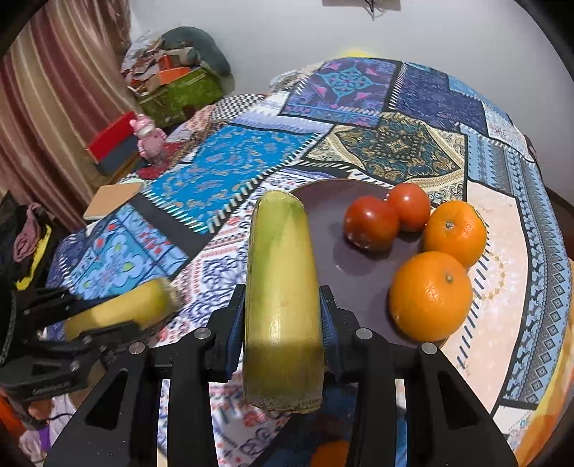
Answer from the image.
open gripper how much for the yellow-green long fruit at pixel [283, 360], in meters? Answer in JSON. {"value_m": 0.033}
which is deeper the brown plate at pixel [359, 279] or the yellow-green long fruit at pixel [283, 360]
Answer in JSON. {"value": "brown plate"}
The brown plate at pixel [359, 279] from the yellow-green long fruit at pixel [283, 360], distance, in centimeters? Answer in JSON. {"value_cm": 12.0}
